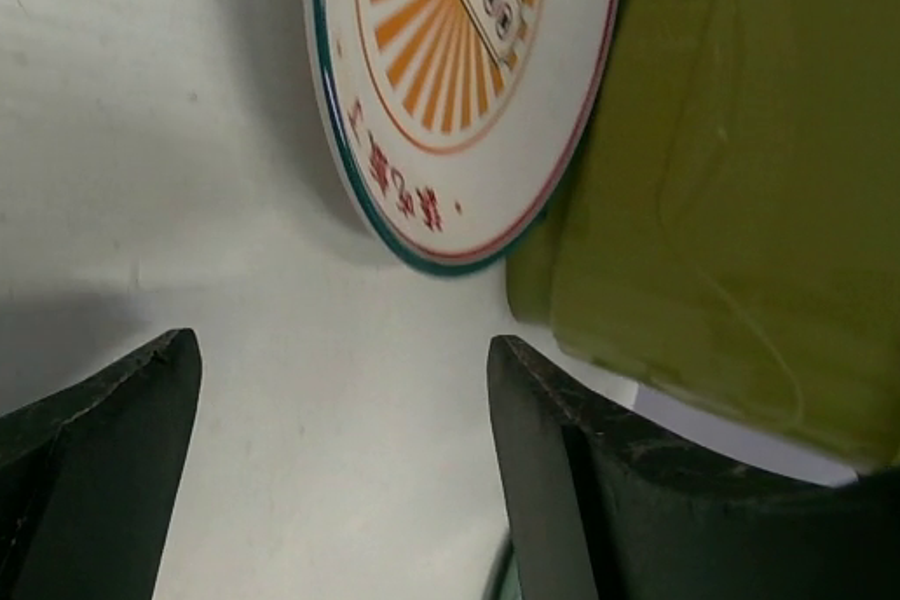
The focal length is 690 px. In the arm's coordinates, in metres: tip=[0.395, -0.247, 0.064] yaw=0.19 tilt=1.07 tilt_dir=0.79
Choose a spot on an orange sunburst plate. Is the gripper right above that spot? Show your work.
Orange sunburst plate: pixel (477, 2)
Spot straight below the gripper: (203, 305)
Error right in the picture ≈ 0.122 m
Error up in the picture ≈ 0.071 m
Picture right, in the arm's axes = (cos(yaw), sin(yaw)) = (cos(0.19), sin(0.19)) = (0.982, 0.189)
Picture up, in the arm's axes = (-sin(yaw), cos(yaw)) = (-0.189, 0.982)
Move = error right * picture right + error up * picture up = 0.122 * (0.982, 0.189) + 0.071 * (-0.189, 0.982) = (0.106, 0.093) m
New position = tip + move = (0.395, -0.247) + (0.106, 0.093) = (0.501, -0.154) m
Length of the move = sqrt(0.106^2 + 0.093^2) = 0.141 m
Lined up (within 0.02 m)? 0.141 >= 0.02, so no
